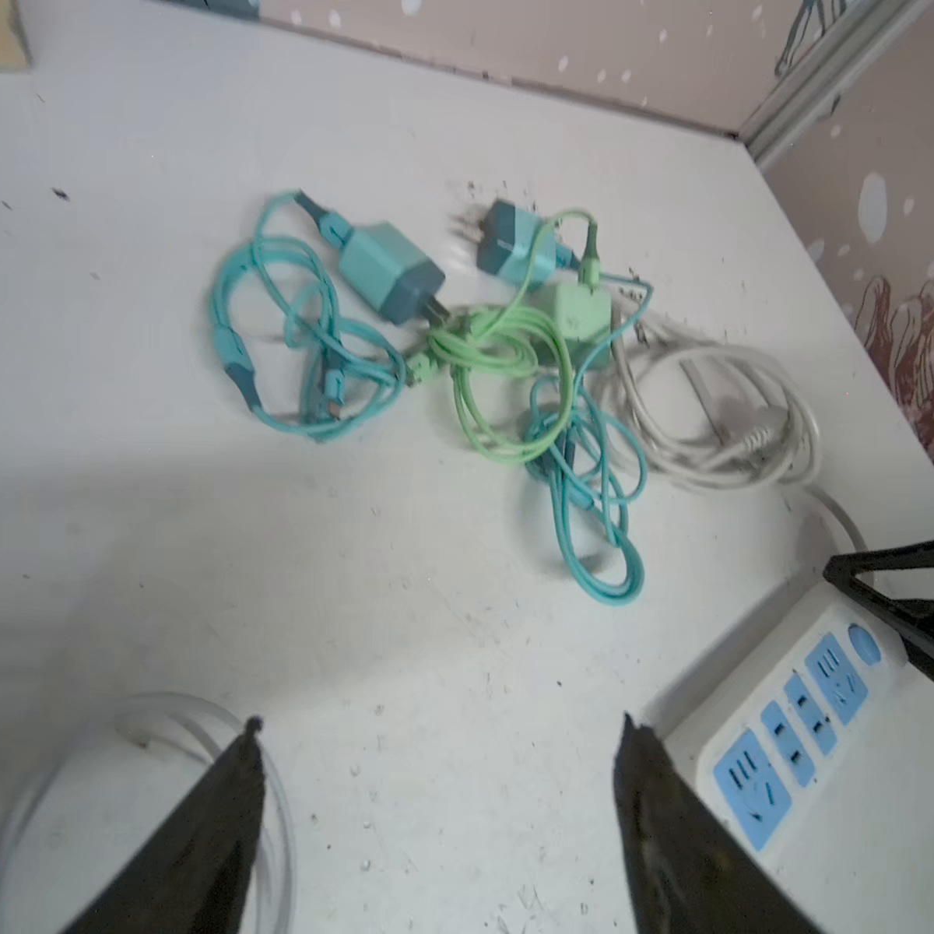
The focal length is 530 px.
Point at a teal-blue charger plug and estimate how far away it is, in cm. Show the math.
Location: (388, 270)
Edges: (347, 282), (396, 229)
Apparent span = √((396 − 347)² + (282 − 229)²) = 72 px
True span ≈ 3.9 cm
Depth = focal length × true span ÷ apparent span = 530 × 3.9 ÷ 72 = 28.7 cm
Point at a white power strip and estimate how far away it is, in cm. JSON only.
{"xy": [845, 663], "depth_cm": 28.7}
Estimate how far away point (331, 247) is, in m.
0.302
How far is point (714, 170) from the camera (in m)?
0.531
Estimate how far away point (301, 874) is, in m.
0.184
